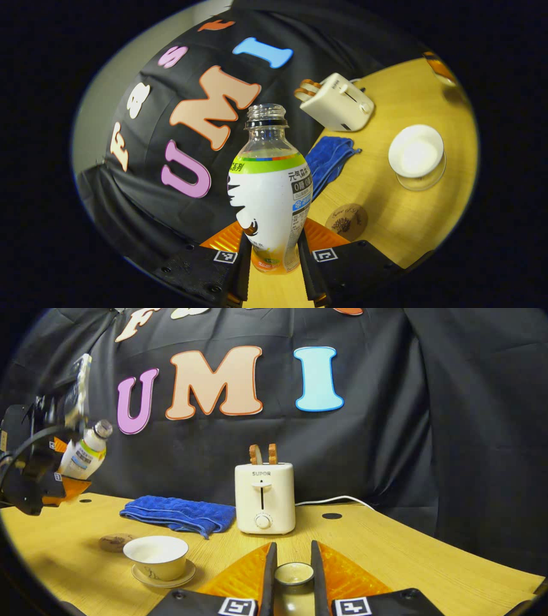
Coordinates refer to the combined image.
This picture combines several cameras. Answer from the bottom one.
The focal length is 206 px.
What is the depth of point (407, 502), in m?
0.67
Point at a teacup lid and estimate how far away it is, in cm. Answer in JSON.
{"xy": [294, 588], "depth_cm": 9.8}
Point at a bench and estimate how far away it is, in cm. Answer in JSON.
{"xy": [398, 565], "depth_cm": 24.2}
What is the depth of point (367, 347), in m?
0.73
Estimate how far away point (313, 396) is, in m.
0.73
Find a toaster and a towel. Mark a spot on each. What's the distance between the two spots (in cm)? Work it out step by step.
Toaster: at (265, 497), depth ≈ 41.7 cm
Towel: at (177, 514), depth ≈ 43.6 cm
Gap in the image plane ≈ 24.2 cm
Depth gap = 43.6 − 41.7 = 1.9 cm
Total distance = √(gap in the image plane² + depth gap²) = √(24.2² + 1.9²) = 24.3 cm
